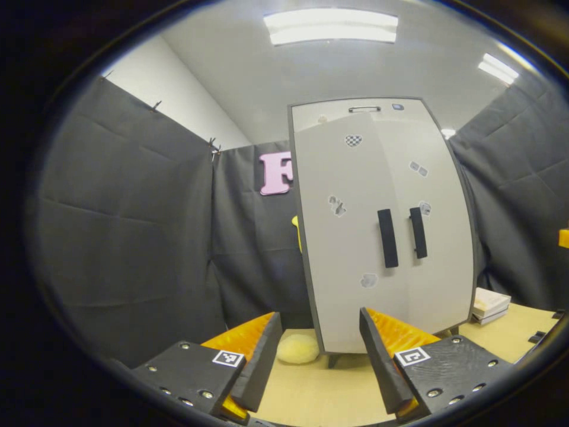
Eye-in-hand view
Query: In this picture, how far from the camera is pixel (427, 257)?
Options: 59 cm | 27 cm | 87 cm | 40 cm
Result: 40 cm
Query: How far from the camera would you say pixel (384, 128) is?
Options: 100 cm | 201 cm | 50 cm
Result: 50 cm
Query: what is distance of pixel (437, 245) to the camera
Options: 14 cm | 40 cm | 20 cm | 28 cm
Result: 40 cm
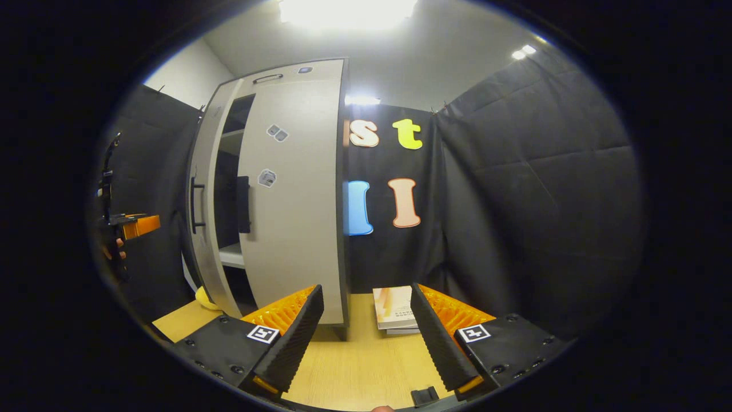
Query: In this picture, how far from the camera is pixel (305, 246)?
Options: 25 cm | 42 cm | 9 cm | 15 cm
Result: 42 cm
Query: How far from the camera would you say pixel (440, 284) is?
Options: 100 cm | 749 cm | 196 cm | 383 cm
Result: 100 cm
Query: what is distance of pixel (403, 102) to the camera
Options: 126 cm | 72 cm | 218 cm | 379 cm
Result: 126 cm
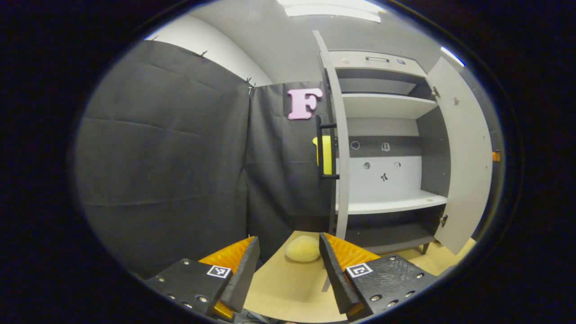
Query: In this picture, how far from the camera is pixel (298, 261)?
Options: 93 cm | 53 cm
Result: 53 cm
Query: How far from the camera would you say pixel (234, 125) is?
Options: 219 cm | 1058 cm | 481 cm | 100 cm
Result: 100 cm
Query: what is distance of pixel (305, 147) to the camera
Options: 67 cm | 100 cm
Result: 100 cm
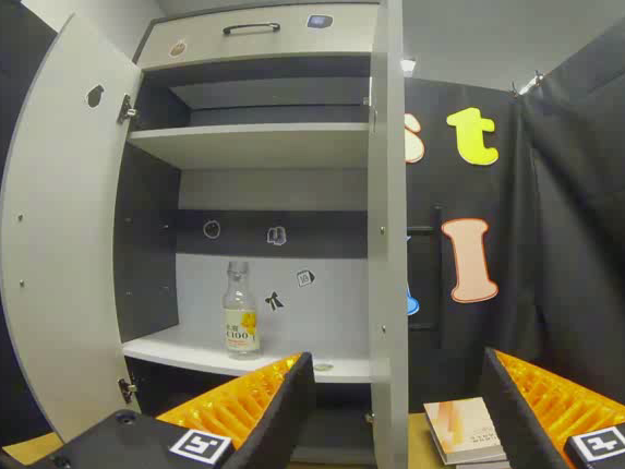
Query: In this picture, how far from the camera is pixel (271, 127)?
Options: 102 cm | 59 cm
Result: 59 cm
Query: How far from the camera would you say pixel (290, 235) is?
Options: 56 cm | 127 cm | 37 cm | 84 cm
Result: 84 cm
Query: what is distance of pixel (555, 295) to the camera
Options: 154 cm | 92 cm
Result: 92 cm
